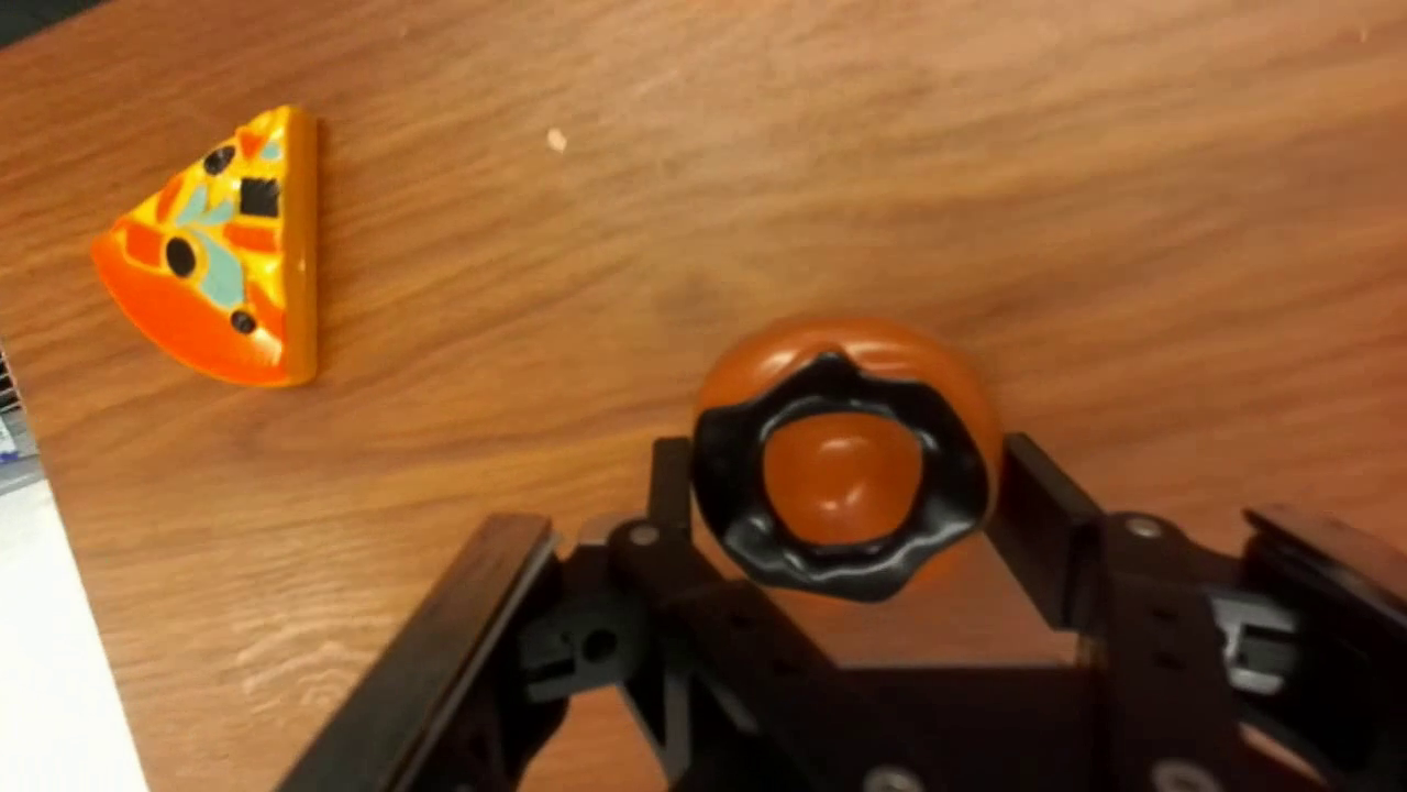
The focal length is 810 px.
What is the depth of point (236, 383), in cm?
23.5
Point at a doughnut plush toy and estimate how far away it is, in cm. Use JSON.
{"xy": [843, 474], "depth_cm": 15.8}
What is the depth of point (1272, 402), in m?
0.176
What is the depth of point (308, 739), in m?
0.251
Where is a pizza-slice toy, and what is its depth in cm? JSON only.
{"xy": [226, 259], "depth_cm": 20.9}
